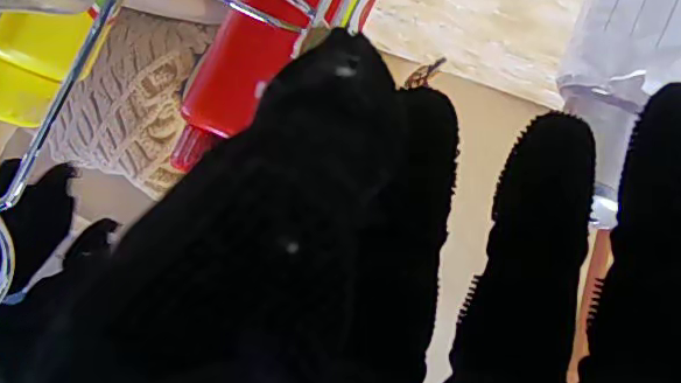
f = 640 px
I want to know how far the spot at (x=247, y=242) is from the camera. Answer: I'd say 2.5in.
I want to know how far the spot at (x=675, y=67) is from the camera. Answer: I'd say 6.2in.
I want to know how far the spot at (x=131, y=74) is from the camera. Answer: I'd say 25.5in.
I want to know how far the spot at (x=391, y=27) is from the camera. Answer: I'd say 16.9in.
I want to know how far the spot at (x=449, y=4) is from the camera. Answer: I'd say 13.2in.
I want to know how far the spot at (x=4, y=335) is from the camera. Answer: I'd say 10.2in.
